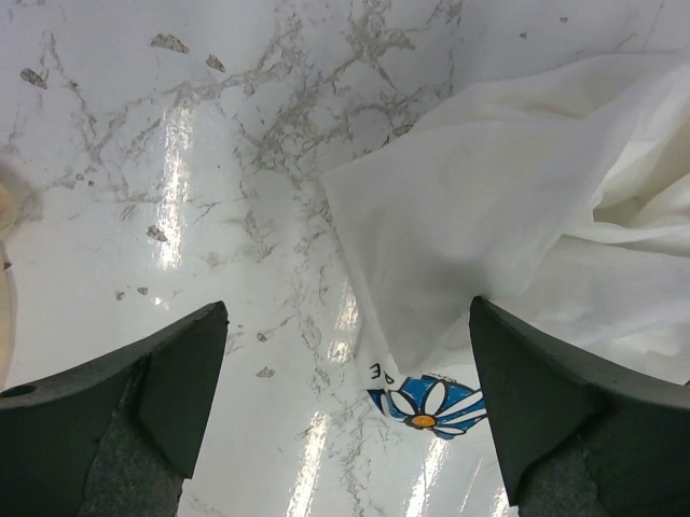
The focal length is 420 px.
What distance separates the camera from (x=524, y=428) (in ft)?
0.339

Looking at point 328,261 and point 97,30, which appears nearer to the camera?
point 97,30

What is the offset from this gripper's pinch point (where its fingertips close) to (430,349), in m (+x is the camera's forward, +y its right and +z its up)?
(0.021, 0.034, -0.017)

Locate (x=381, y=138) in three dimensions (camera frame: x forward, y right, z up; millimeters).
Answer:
(222, 16, 64)

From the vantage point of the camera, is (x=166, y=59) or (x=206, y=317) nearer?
(x=206, y=317)

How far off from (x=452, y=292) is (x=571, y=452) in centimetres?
8.3

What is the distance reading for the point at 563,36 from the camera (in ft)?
0.721

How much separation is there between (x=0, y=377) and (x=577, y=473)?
278mm

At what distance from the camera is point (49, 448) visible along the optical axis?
0.062 meters

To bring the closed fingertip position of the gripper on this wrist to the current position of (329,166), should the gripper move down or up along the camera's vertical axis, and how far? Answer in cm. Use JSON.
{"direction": "up", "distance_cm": 6.8}

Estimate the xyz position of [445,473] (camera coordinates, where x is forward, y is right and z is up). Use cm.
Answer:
(31.5, 7.1, -16.0)

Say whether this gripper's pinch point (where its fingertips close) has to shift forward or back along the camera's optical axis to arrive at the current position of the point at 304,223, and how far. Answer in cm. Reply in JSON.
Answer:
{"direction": "forward", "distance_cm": 8.2}

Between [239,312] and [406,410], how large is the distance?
0.366 ft

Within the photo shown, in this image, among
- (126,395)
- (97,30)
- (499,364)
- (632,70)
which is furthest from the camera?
(632,70)

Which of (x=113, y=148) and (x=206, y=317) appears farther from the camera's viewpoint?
(x=113, y=148)

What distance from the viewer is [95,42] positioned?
7.33 inches

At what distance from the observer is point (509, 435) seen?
0.113 m

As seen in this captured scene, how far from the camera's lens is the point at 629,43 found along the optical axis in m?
0.227

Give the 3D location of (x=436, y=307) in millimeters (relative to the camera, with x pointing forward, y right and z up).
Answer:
(164, 33, -18)

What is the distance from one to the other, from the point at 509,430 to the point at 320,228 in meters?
0.148

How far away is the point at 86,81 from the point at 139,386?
16.8cm

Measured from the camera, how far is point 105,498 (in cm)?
7.8

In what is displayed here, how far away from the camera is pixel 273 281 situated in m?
0.239

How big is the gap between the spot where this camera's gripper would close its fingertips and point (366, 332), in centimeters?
11.5

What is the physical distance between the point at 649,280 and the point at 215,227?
8.12 inches

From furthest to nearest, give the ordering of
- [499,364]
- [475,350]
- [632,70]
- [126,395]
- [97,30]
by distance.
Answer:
[632,70] → [97,30] → [475,350] → [499,364] → [126,395]

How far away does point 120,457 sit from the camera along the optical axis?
81 millimetres
